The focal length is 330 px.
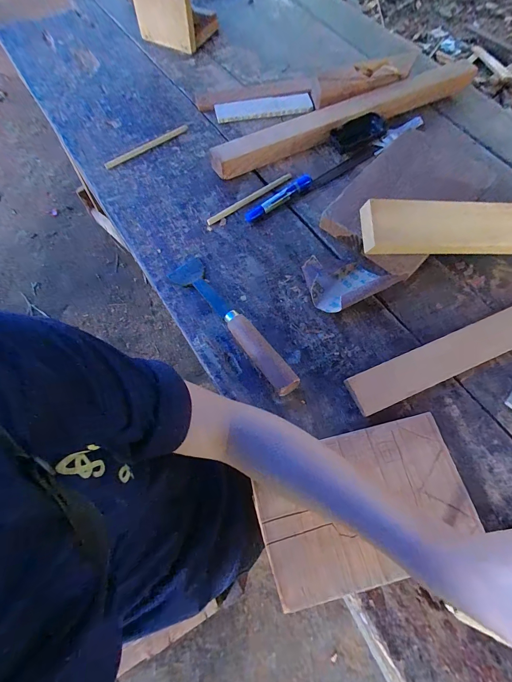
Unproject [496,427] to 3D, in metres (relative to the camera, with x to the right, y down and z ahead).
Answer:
(0.301, 0.108, 0.407)

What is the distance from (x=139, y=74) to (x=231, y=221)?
485 millimetres

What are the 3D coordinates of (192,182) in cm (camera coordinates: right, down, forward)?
(-11.7, -29.3, 60.0)

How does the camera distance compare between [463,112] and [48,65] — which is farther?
[48,65]

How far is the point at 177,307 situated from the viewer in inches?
19.31

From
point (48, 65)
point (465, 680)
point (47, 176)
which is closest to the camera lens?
point (465, 680)

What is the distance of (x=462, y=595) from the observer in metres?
0.201

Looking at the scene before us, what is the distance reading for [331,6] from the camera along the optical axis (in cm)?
88.9

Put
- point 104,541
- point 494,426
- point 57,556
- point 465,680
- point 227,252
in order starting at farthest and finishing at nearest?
point 227,252, point 494,426, point 465,680, point 104,541, point 57,556

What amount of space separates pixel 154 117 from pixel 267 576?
1.198 metres

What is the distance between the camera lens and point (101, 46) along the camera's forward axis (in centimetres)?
78.0

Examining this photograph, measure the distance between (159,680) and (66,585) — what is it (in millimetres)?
953

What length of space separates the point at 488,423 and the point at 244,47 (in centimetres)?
90.3

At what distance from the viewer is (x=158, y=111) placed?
2.271 ft

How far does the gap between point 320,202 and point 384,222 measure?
0.536ft

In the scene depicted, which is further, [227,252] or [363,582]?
[227,252]

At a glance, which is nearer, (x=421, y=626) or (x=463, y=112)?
(x=421, y=626)

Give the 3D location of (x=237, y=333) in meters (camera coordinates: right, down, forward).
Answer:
(-0.025, -0.011, 0.448)

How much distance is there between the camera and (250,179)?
596 mm

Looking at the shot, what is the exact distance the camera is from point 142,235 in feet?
1.805

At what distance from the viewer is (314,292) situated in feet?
1.596

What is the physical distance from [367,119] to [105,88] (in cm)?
58.4

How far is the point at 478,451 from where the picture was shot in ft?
1.296
